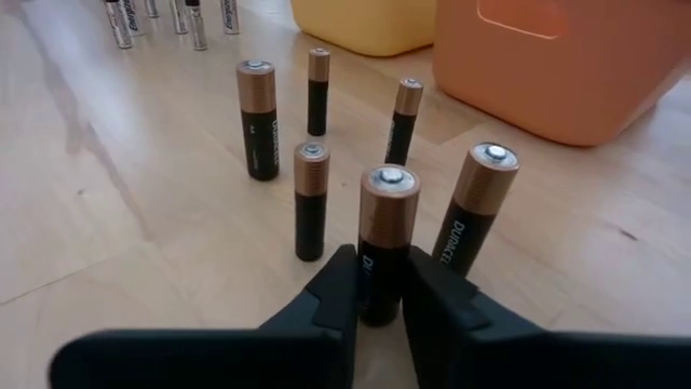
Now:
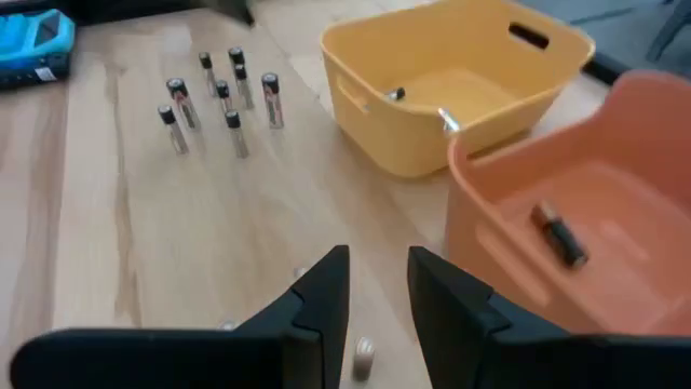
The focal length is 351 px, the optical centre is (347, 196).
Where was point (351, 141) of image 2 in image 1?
[314, 42]
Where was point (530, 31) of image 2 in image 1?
out of view
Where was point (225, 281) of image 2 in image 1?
[211, 122]
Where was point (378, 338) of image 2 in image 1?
hidden
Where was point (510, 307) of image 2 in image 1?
on the gripper
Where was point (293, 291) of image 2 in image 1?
on the gripper
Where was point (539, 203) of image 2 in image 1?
hidden
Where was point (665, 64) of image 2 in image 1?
hidden
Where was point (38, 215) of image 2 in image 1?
out of view
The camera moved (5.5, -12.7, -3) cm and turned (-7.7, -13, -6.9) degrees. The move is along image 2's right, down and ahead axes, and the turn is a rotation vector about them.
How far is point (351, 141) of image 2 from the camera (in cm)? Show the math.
In image 1: (314, 42)
Lens distortion: small
Without the rotation = (314, 42) rotated by (7.7, 13, 6.9) degrees = (418, -18)
Disparity in y = -18 - 141 = -159 px
Pixels from centre = -18 - 196 = -214 px
Depth = (focal length × move down - pixels from centre × move ahead) / disparity = (351 × (-12.7) - (-214) × (-3)) / (-159) = (-4457.7 - 642) / (-159) = -5099.7 / (-159) = 32.1 cm
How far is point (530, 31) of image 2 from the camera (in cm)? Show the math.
In image 1: out of view, so can't triangulate
Depth by eye ≈ 32.4 cm
